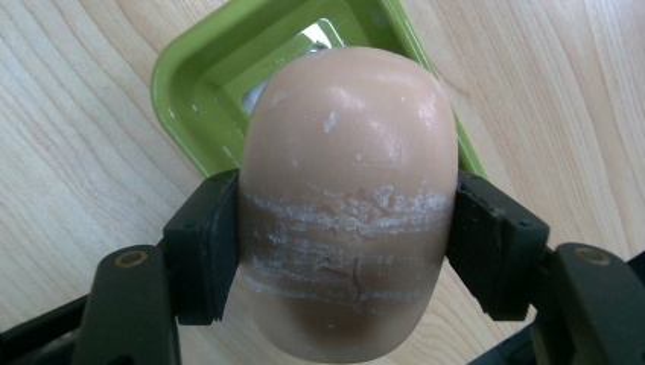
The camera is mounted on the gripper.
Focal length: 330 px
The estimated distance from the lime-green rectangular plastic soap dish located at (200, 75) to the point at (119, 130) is 0.05 metres.
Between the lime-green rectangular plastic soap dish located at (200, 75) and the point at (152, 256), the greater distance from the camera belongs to the lime-green rectangular plastic soap dish located at (200, 75).
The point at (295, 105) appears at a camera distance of 0.07 metres.
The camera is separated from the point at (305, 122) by 0.07 metres.
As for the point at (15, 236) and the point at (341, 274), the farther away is the point at (15, 236).
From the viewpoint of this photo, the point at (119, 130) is 0.14 metres away.
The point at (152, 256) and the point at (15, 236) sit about 0.13 metres from each other.
